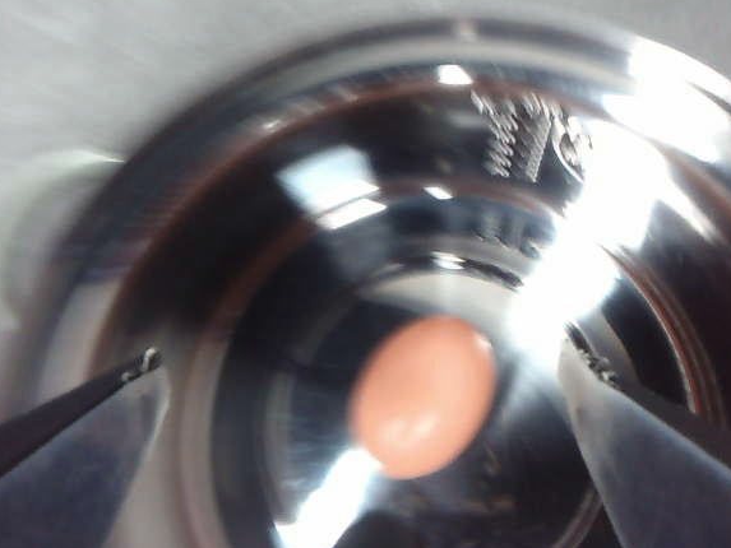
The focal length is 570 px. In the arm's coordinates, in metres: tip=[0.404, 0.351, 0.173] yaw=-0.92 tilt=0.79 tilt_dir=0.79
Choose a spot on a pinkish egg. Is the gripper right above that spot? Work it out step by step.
Pinkish egg: pixel (422, 395)
Where the gripper would land: (390, 407)
Error right in the picture: about 0.011 m
Error up in the picture: about 0.003 m
Picture right, in the arm's axes = (cos(yaw), sin(yaw)) = (cos(-0.92), sin(-0.92)) = (0.606, -0.796)
Picture up, in the arm's axes = (-sin(yaw), cos(yaw)) = (0.796, 0.606)
Move = error right * picture right + error up * picture up = 0.011 * (0.606, -0.796) + 0.003 * (0.796, 0.606) = (0.009, -0.007) m
Target = tip + move = (0.404, 0.351) + (0.009, -0.007) = (0.413, 0.344) m
Length of the move = sqrt(0.009^2 + (-0.007)^2) = 0.011 m
Lined up (within 0.02 m)? 0.011 < 0.02, so yes
